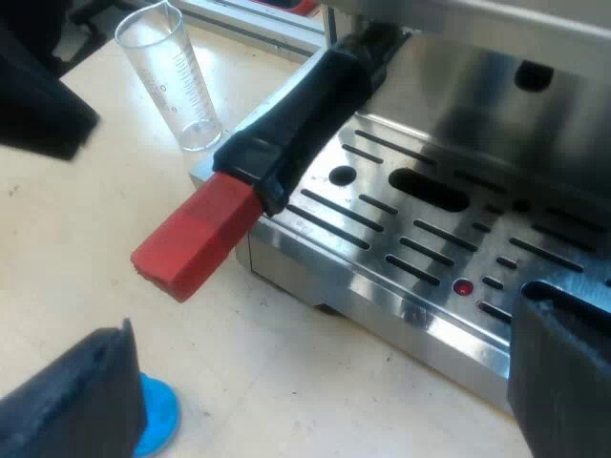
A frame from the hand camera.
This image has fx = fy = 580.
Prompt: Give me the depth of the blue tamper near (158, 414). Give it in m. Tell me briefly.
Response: Close to 0.354 meters.

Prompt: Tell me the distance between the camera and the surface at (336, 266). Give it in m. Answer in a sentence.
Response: I'd estimate 0.352 meters.

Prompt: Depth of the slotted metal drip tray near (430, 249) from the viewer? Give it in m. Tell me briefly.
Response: Approximately 0.344 meters.

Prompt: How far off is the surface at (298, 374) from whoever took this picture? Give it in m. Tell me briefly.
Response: 0.373 meters or so.

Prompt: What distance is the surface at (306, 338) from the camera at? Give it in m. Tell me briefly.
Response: About 0.387 meters from the camera.

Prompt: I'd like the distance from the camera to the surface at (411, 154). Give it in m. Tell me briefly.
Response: Estimated at 0.393 meters.

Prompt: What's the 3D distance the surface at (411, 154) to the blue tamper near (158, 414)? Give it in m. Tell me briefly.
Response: Looks like 0.232 meters.

